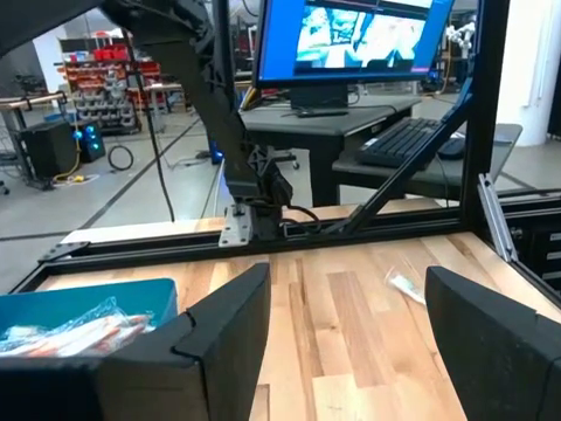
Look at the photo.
farther from camera: point (523, 39) or point (514, 378)? -> point (523, 39)
How far does the camera sit from point (546, 54)? Give it in centimetres. Just the number. -> 330.1
how far away is point (445, 167) from the camera in this shot
Give it in centimetres. Just the number. -> 77.4
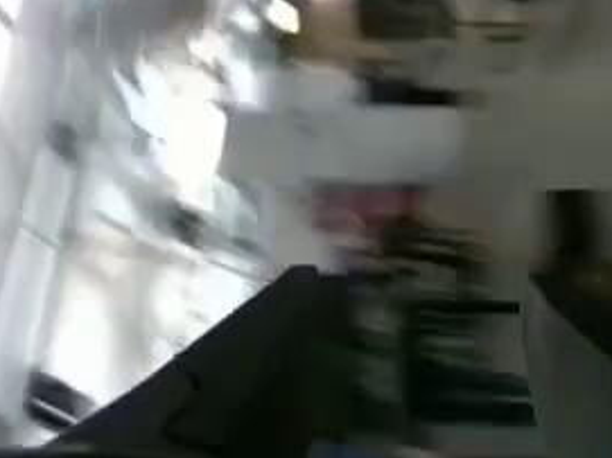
How far does the camera sit from point (366, 66)? Give it in centimetres. Just the number. -> 440.5
how far away is point (484, 402) from the camera in this shot
Give it in centimetres. Just the number. -> 328.5
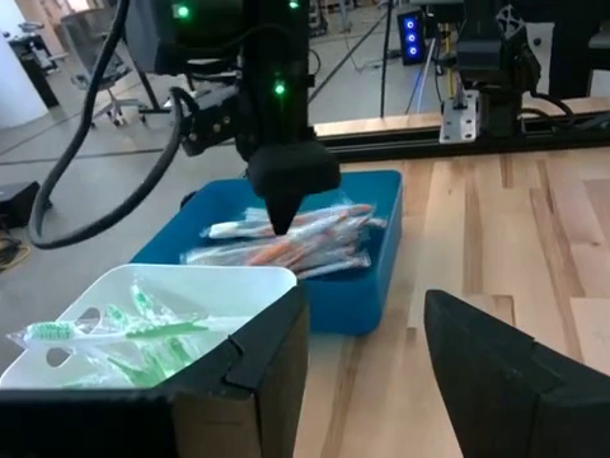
How far does the camera sit from point (550, 102)? Give it in centimetres. Just the number. -> 56.5
how far away is point (176, 346) from the camera in this shot
Give it in centimetres. Just the number. -> 31.8
